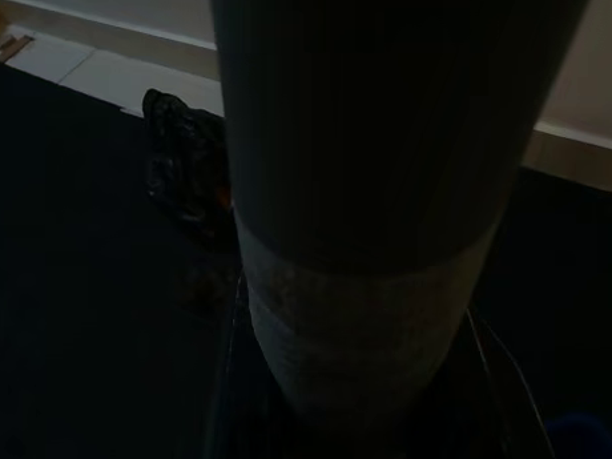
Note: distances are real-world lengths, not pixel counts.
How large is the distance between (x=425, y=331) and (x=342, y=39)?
33 millimetres

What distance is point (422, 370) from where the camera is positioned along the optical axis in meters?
0.064

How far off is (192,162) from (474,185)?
2.732ft

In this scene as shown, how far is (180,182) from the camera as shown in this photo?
85.0cm

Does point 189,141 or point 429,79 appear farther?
point 189,141

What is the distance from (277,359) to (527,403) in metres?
0.032

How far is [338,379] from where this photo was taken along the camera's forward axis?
2.44 inches

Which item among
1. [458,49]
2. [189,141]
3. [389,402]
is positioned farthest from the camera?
[189,141]

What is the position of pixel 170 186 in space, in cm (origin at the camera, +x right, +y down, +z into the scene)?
(-21.4, -6.8, 84.9)

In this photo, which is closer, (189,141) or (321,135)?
(321,135)

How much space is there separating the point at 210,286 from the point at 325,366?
726 millimetres

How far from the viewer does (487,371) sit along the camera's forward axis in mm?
68

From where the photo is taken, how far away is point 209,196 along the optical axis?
842 mm

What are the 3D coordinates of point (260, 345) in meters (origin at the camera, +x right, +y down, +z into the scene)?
(-0.006, 0.014, 0.068)

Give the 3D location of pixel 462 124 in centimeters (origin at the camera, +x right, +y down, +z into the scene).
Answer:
(1.4, -0.9, 4.7)

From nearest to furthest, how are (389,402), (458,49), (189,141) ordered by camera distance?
(458,49)
(389,402)
(189,141)

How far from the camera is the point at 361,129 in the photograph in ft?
0.156

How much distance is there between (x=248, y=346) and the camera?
0.069 meters

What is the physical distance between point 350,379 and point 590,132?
2.792 feet

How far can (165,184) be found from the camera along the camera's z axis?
85.2 cm

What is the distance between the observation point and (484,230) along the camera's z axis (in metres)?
0.058

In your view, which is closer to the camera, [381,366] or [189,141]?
[381,366]

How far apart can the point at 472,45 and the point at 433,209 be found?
0.62 inches
